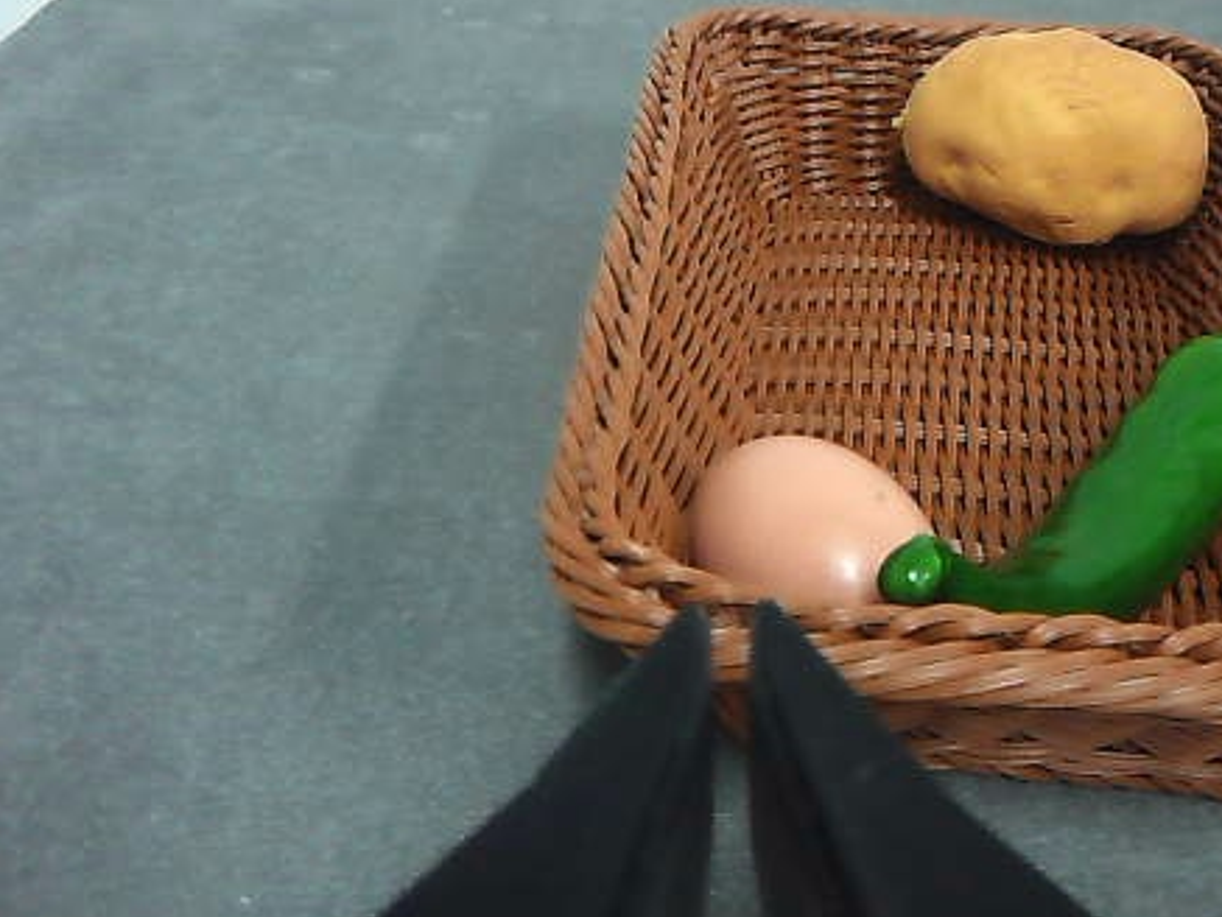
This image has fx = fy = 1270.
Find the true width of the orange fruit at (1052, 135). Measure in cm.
6.4 centimeters wide.

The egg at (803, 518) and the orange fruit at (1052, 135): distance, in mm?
Just about 179 millimeters.

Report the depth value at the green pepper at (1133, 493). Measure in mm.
Close to 270 millimeters.

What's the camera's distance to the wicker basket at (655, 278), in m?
0.284 meters or so.

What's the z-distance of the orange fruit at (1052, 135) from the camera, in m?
It's about 0.371 meters away.

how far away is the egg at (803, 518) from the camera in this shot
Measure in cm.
24.1 centimeters or so.

